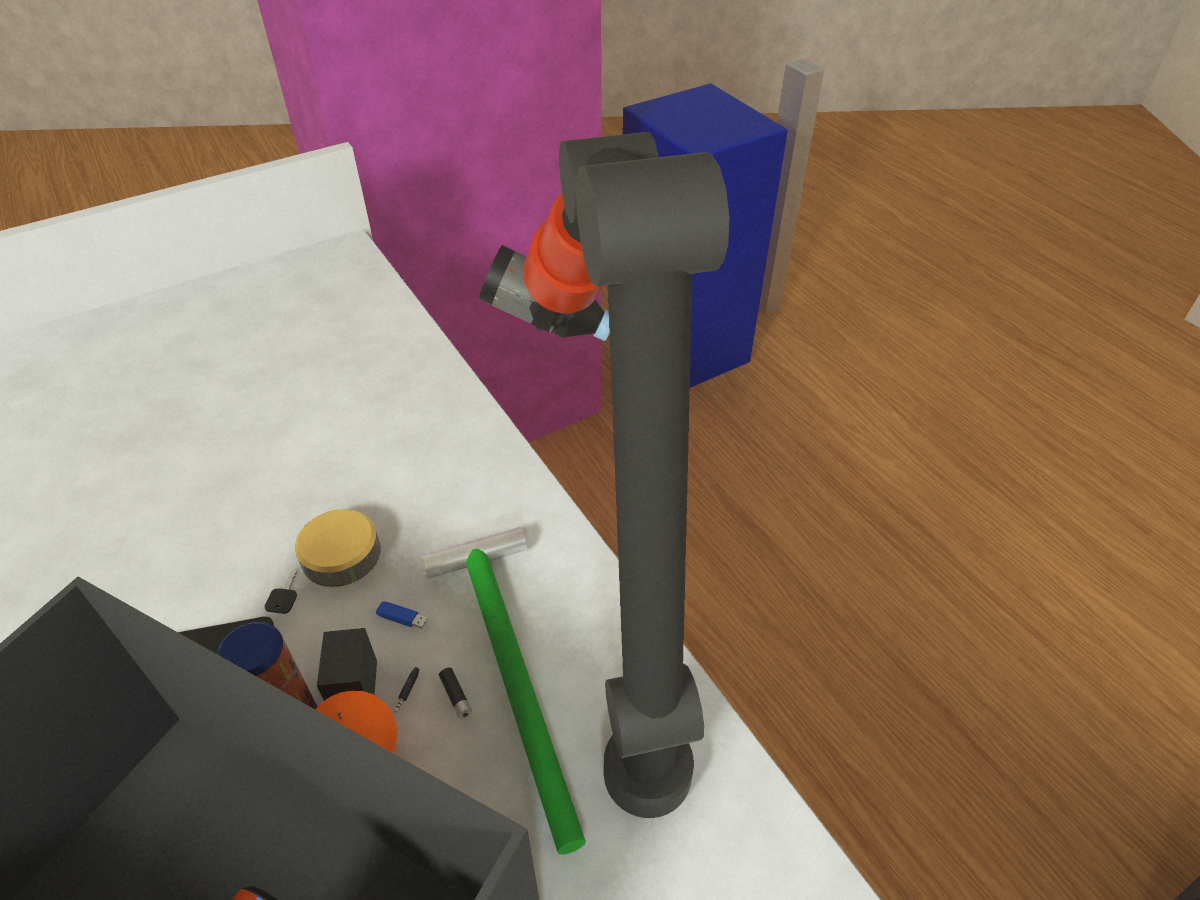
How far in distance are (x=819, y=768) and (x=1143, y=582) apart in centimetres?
96.0

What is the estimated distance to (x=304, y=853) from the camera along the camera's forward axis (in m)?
0.72

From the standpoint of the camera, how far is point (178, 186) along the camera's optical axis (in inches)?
47.96

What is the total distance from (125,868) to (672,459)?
59.1 centimetres

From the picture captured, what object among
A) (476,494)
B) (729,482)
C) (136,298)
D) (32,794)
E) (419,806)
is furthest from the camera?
(729,482)

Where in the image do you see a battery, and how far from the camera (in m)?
[455, 693], 0.805 m

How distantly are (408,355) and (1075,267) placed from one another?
263.0 centimetres

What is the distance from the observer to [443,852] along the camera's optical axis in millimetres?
637

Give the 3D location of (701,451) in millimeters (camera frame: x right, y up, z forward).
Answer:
(277, -4, 2322)

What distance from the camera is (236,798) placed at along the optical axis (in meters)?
0.75

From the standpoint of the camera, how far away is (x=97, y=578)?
2.999 feet

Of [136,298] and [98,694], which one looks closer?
[98,694]

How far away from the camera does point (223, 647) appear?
0.70 meters

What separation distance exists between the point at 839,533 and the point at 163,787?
1.69 metres

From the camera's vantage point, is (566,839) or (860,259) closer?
(566,839)

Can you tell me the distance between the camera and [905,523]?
7.042 ft

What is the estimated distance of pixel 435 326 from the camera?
121.5 cm

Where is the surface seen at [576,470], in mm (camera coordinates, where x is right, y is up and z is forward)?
(-63, -55, 2274)

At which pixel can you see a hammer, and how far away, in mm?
(514,674), 806 mm
